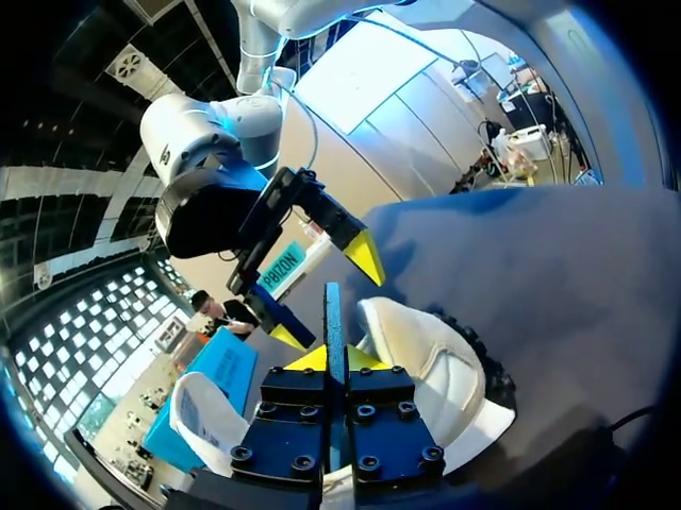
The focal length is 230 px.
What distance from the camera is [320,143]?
6.020ft

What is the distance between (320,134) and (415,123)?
97.5 cm

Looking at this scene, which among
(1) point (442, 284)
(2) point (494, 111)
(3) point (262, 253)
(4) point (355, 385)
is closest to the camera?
(4) point (355, 385)

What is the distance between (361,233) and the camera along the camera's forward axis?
16.2cm

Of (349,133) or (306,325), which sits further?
(349,133)

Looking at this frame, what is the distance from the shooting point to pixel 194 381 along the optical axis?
10.5 centimetres

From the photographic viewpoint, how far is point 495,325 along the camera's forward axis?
154mm

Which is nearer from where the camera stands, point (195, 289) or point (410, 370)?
point (410, 370)

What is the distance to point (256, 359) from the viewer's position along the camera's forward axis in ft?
1.925

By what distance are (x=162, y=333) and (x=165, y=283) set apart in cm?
401.4

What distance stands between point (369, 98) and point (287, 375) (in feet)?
6.109

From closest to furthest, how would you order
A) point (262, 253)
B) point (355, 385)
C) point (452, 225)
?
point (355, 385) → point (262, 253) → point (452, 225)

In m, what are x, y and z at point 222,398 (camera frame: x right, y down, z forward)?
(-0.081, 0.098, 0.121)

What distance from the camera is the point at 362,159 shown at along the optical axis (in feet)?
6.234

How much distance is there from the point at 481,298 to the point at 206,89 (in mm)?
5773

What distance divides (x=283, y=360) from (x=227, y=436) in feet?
1.170

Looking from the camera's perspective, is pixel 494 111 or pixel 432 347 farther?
pixel 494 111

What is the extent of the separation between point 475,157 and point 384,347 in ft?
9.157

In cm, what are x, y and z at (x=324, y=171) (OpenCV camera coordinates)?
(-13.1, -80.2, 191.6)

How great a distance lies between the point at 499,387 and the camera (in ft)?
0.327

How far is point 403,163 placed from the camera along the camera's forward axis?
196.5 centimetres

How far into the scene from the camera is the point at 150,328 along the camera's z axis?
494.8 cm

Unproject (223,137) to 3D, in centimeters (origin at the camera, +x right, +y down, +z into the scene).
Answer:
(-12.0, -12.9, 18.8)
